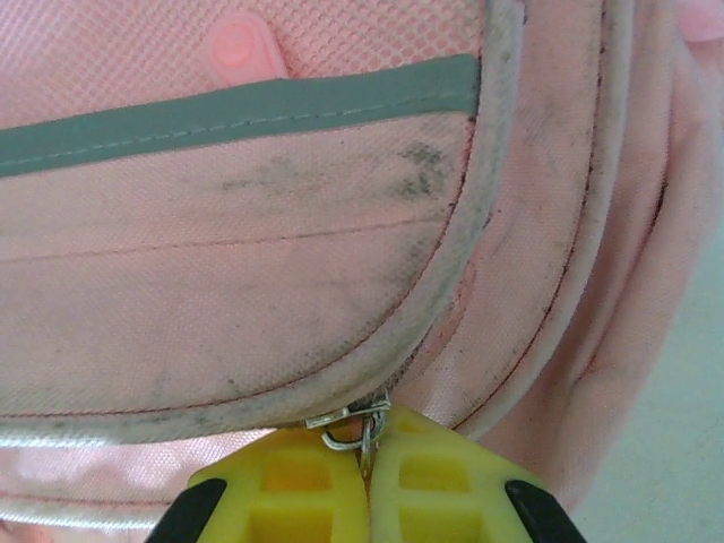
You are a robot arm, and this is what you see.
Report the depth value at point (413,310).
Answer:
Approximately 2.7 in.
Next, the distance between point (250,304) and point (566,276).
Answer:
That's roughly 2.6 in.
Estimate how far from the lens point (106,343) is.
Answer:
It's roughly 3.0 in from the lens.
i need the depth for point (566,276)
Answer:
I'd say 3.7 in.
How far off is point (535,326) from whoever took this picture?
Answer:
About 3.8 in from the camera.
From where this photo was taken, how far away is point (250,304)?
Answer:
Roughly 3.0 in.
